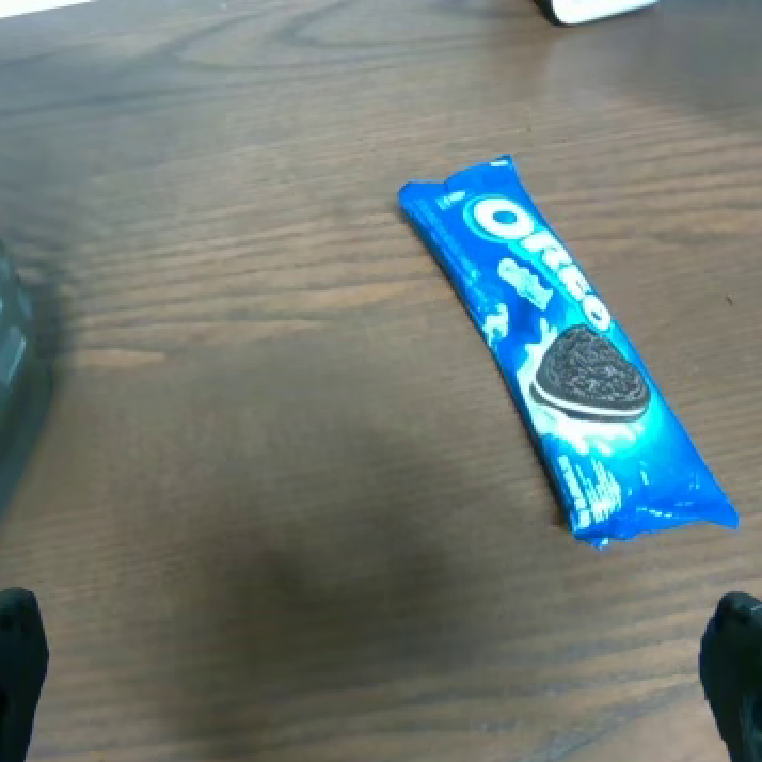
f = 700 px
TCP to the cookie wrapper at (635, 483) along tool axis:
5.2 inches
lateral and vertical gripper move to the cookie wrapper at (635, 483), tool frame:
3.7 inches right and 2.6 inches down
